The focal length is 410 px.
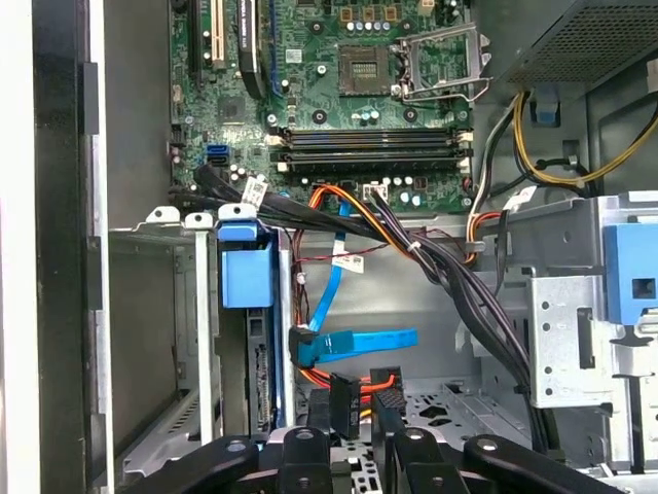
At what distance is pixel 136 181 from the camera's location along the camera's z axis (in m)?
0.248

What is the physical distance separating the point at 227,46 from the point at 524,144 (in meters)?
0.265

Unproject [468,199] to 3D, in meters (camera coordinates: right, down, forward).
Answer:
(0.117, -0.043, 0.335)

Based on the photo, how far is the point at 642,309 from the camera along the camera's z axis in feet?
0.596

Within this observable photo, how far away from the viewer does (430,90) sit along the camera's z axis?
0.327 m

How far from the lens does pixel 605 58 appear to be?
0.278 meters

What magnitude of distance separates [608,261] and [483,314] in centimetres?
6.9

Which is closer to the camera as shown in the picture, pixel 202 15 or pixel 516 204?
pixel 516 204

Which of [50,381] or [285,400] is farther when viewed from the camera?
[285,400]

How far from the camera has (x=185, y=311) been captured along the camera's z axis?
1.120ft

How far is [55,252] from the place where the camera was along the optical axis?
0.558ft

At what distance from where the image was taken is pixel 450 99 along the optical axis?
13.08 inches

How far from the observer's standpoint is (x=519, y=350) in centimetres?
22.5

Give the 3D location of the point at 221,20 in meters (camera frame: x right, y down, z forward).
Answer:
(-0.083, -0.184, 0.321)

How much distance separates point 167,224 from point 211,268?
2.9cm

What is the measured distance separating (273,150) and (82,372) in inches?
8.51

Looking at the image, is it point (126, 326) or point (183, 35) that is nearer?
point (126, 326)
